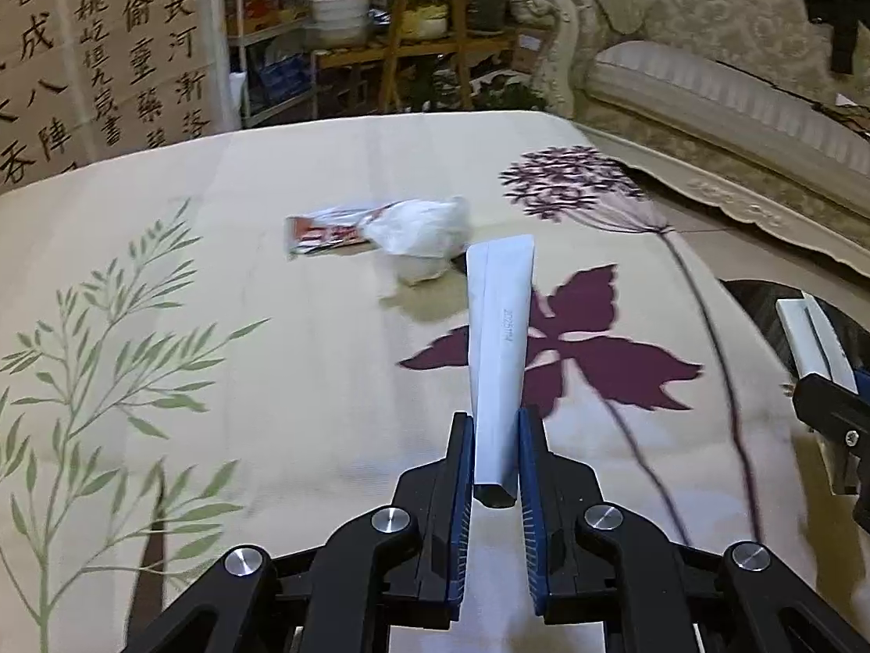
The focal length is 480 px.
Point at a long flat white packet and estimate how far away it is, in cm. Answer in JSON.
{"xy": [501, 355], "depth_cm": 12.9}
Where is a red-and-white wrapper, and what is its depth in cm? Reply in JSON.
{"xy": [325, 233], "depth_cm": 25.2}
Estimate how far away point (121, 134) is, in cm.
68.4
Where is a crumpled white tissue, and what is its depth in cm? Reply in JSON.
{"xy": [423, 233], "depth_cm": 22.5}
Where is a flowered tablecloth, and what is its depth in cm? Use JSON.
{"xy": [194, 344], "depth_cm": 19.9}
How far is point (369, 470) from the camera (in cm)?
16.9
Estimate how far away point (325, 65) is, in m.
1.00
